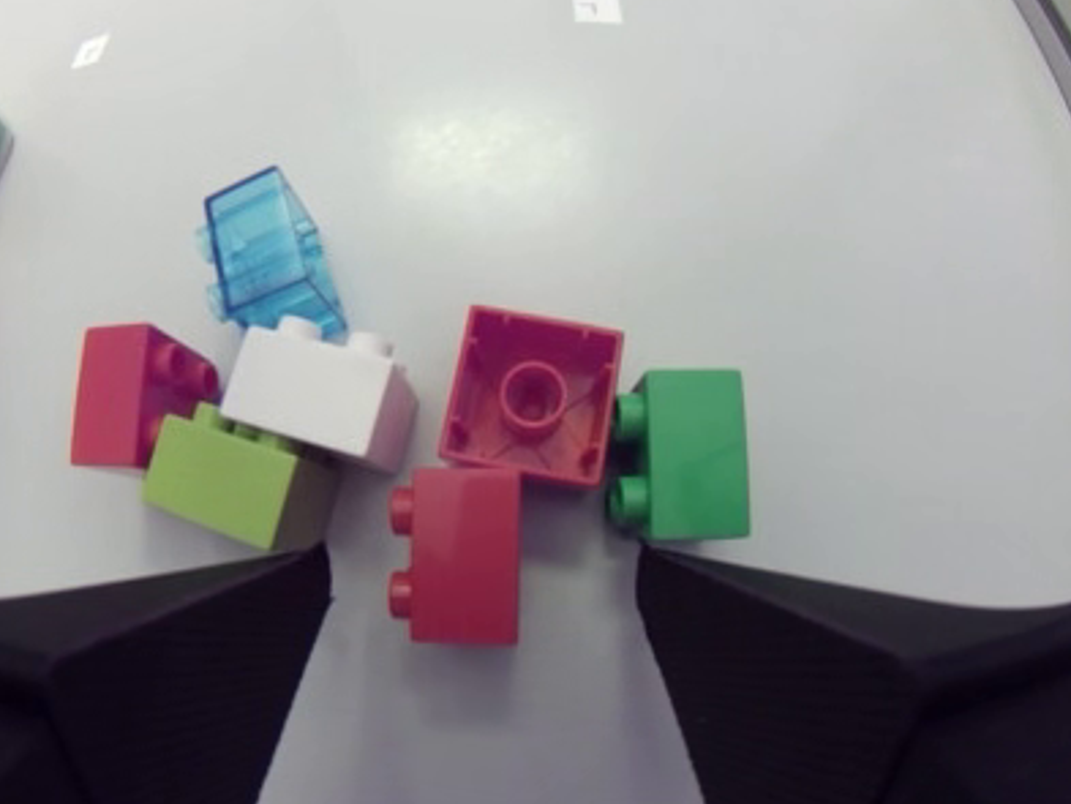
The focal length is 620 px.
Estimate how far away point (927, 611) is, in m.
0.052
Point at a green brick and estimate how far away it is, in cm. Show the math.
Pixel: (685, 459)
Edges: (677, 369), (677, 540)
Size in the image = 540 − 369 = 171 px
True size ≈ 3.1 cm
Depth = focal length × true size ÷ size in the image = 620 × 3.1 ÷ 171 = 11.2 cm
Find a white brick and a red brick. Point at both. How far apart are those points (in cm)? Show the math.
White brick: pixel (317, 388), depth ≈ 11.4 cm
Red brick: pixel (456, 549), depth ≈ 10.6 cm
Gap in the image plane ≈ 3.9 cm
Depth gap = 11.4 − 10.6 = 0.8 cm
Distance = √(gap in the image plane² + depth gap²) = √(3.9² + 0.8²) = 4.0 cm
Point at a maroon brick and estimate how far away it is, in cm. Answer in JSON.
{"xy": [530, 391], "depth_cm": 12.6}
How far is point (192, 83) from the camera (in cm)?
17.2
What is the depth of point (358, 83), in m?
0.166
